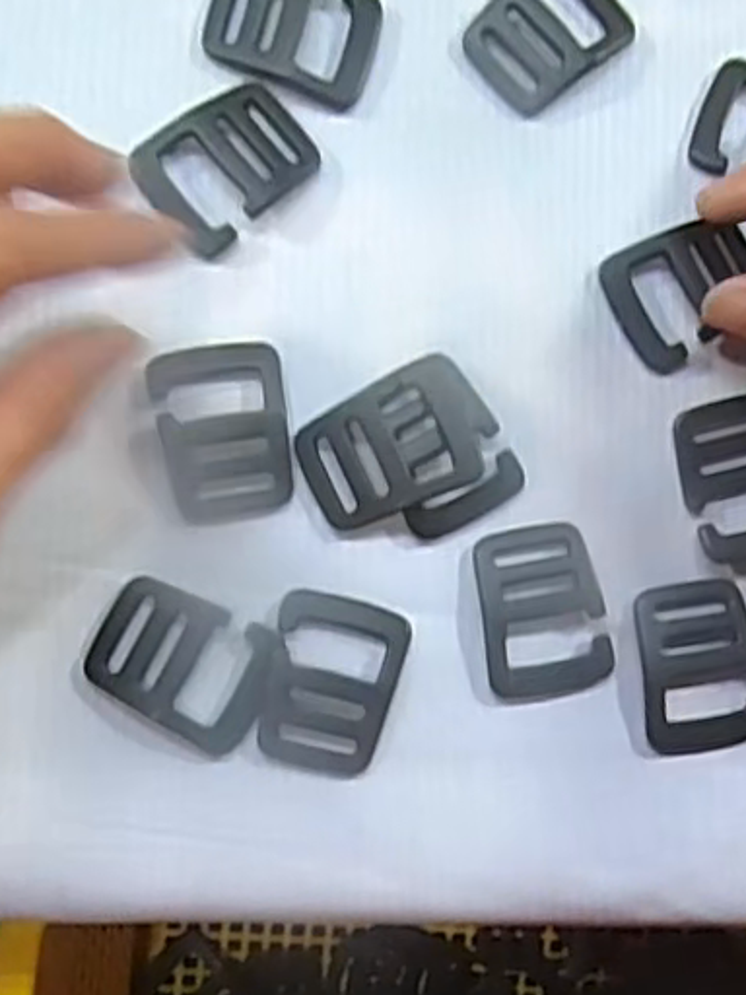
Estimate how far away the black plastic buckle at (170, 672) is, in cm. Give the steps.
Endpoints: (100, 624), (262, 705)
Actual span ≈ 4.4 cm
Apparent span = sqrt((262 - 100)^2 + (705 - 624)^2) = 181 px
Focal length ≈ 1080 px
Distance from the camera = focal length * actual span / apparent span = 1080 * 4.4 / 181 = 26.3 cm
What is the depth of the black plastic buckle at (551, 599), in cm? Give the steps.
Endpoints: (526, 526), (554, 699)
Actual span ≈ 4.5 cm
Apparent span = sqrt((554 - 526)^2 + (699 - 526)^2) = 175 px
Distance from the camera = focal length * actual span / apparent span = 1080 * 4.5 / 175 = 27.8 cm
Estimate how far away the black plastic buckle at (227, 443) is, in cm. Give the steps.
Endpoints: (207, 345), (232, 520)
Actual span ≈ 4.4 cm
Apparent span = sqrt((232 - 207)^2 + (520 - 345)^2) = 177 px
Distance from the camera = focal length * actual span / apparent span = 1080 * 4.4 / 177 = 26.8 cm
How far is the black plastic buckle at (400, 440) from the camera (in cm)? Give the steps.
Endpoints: (310, 490), (484, 403)
Actual span ≈ 4.9 cm
Apparent span = sqrt((484 - 310)^2 + (490 - 403)^2) = 195 px
Distance from the camera = focal length * actual span / apparent span = 1080 * 4.9 / 195 = 27.1 cm
